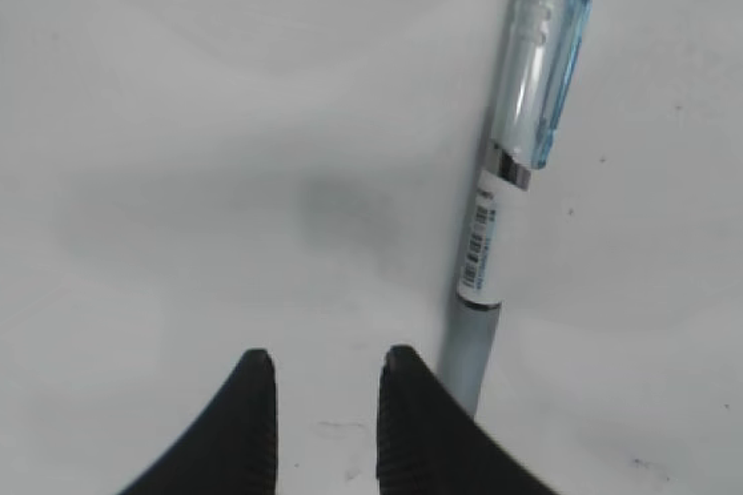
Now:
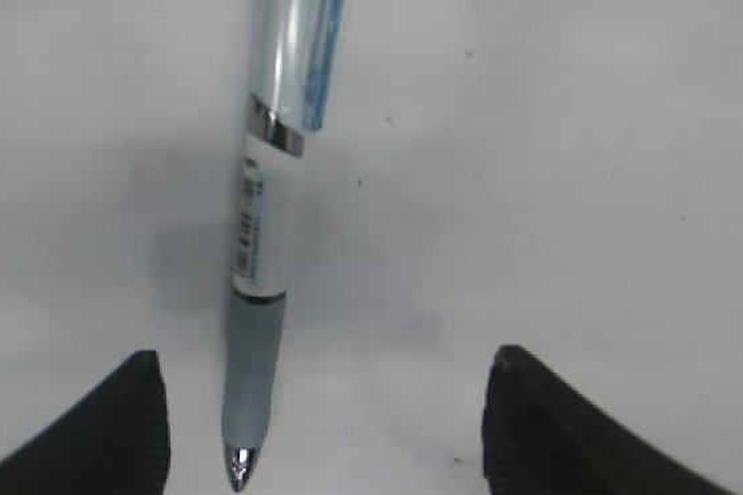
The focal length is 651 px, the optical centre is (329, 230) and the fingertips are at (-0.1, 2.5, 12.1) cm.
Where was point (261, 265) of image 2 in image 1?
[486, 278]
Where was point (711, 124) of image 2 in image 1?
out of view
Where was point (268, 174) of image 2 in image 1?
[500, 204]
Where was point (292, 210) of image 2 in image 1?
[516, 233]
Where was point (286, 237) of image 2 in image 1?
[508, 255]
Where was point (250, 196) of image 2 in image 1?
[483, 221]
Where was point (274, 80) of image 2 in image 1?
[512, 128]
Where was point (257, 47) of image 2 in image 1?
[499, 102]
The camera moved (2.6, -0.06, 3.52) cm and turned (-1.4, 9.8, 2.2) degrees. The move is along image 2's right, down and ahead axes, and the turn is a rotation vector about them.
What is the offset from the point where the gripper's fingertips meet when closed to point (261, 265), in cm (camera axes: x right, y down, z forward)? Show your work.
Same point in image 1: (486, 278)
Lens distortion: small
With the camera's turn undone = (486, 278) rotated by (1.4, -9.8, -2.2) degrees = (373, 257)
Parallax in x = 373 - 261 = 112 px
Pixels from centre = 373 - 329 = 44 px
Depth = (focal length * move right - pixels from centre * move ahead) / parallax = (651 * 2.6 - 44 * 3.52) / 112 = (1692.6 - 154.88) / 112 = 1537.72 / 112 = 13.7 cm
Right of the camera = (x - centre x) * depth / focal length = (261 - 329) * 13.7 / 651 = -1.4 cm
Down from the camera = (y - centre y) * depth / focal length = (265 - 230) * 13.7 / 651 = 0.7 cm
Offset = (right, down, depth) - fingertips = (-1.4, 0.7, 13.7) - (-0.1, 2.5, 12.1) = (-1.3, -1.8, 1.6) cm
If I closed now, would that point be between the fingertips? no
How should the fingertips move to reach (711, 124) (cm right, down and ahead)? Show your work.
Same point in image 1: out of view, so can't triangulate
Estimated depth ≈ 14.2 cm
Right of the camera = (x - centre x) * depth / focal length = (711 - 329) * 14.2 / 651 = 8.3 cm
Down from the camera = (y - centre y) * depth / focal length = (124 - 230) * 14.2 / 651 = -2.3 cm
Offset = (right, down, depth) - fingertips = (8.3, -2.3, 14.2) - (-0.1, 2.5, 12.1) = (8.4, -4.8, 2.1) cm
If I closed now, would that point be between the fingertips? no
